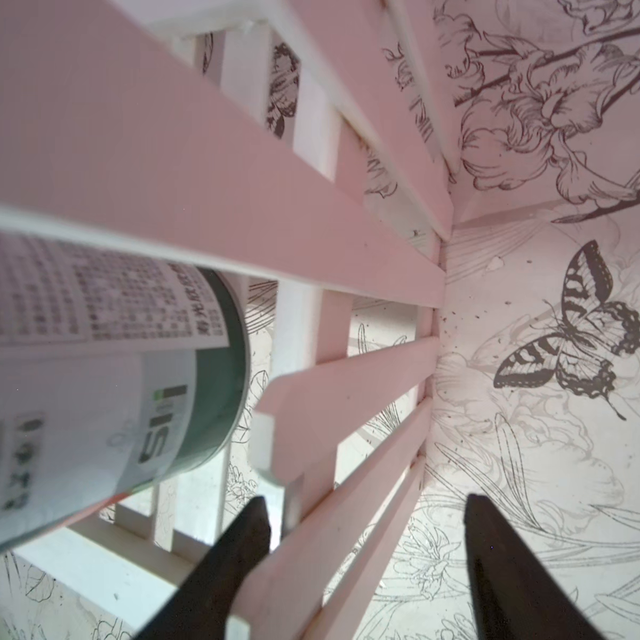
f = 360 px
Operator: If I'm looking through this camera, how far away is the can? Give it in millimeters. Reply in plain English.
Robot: Depth: 67 millimetres.
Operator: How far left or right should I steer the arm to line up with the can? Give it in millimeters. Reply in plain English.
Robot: 58 millimetres left, approximately.
